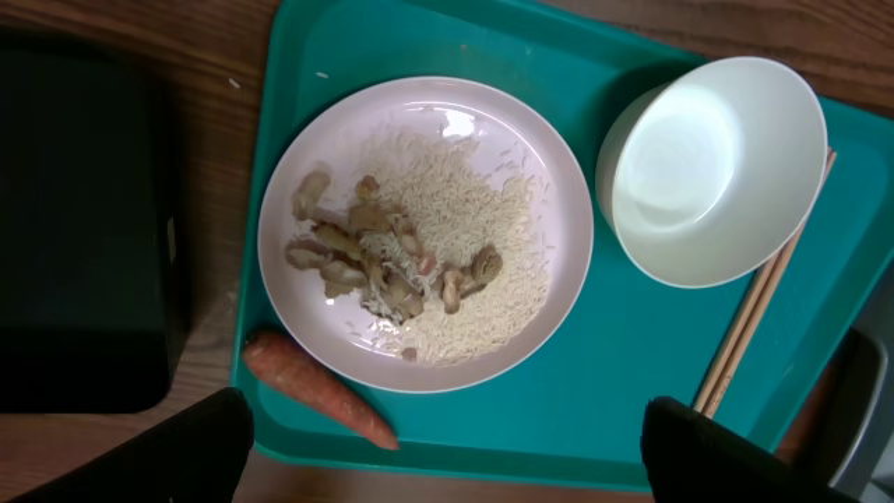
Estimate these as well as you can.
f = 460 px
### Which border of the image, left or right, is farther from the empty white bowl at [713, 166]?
Left.

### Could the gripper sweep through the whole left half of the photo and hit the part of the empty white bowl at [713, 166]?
No.

